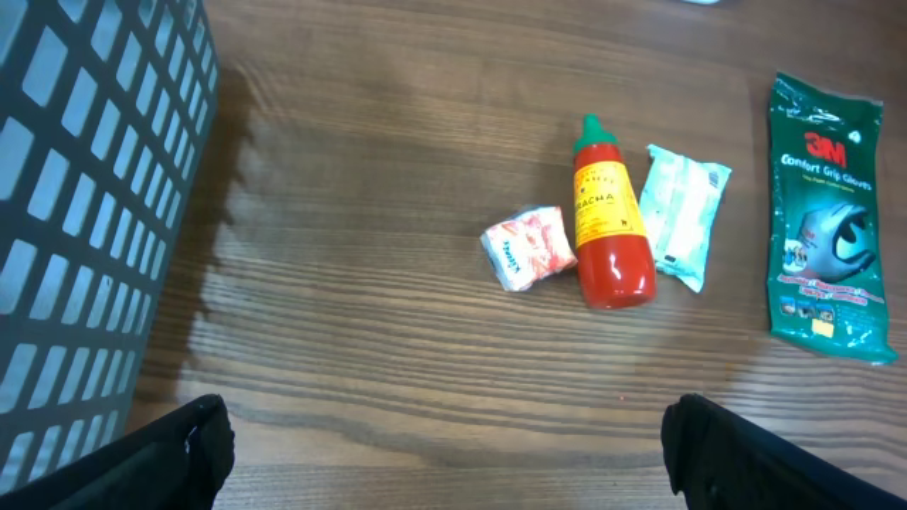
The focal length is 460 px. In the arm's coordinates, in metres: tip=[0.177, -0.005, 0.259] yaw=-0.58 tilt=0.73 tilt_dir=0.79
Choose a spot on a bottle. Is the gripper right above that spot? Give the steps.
Bottle: pixel (612, 242)
Spot straight below the gripper: (387, 386)
Offset right in the picture ≈ 0.170 m
Offset up in the picture ≈ 0.111 m
Picture right, in the arm's axes = (cos(yaw), sin(yaw)) = (cos(-0.58), sin(-0.58)) = (0.836, -0.548)
Picture up, in the arm's axes = (-sin(yaw), cos(yaw)) = (0.548, 0.836)
Move = offset right × picture right + offset up × picture up = 0.170 × (0.836, -0.548) + 0.111 × (0.548, 0.836) = (0.203, 0.000) m
New position = tip + move = (0.177, -0.005) + (0.203, 0.000) = (0.380, -0.005) m
Length of the move = √(0.203² + 0.000²) = 0.203 m
Lined up (within 0.02 m)? 0.203 ≥ 0.02, so no
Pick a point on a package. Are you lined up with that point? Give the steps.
Package: pixel (685, 183)
Spot straight below the gripper: (387, 386)
Offset right in the picture ≈ 0.257 m
Offset up in the picture ≈ 0.178 m
Picture right, in the arm's axes = (cos(yaw), sin(yaw)) = (cos(-0.58), sin(-0.58)) = (0.836, -0.548)
Picture up, in the arm's axes = (-sin(yaw), cos(yaw)) = (0.548, 0.836)
Move = offset right × picture right + offset up × picture up = 0.257 × (0.836, -0.548) + 0.178 × (0.548, 0.836) = (0.312, 0.008) m
New position = tip + move = (0.177, -0.005) + (0.312, 0.008) = (0.489, 0.003) m
Length of the move = √(0.312² + 0.008²) = 0.312 m
Lined up (within 0.02 m)? 0.312 ≥ 0.02, so no
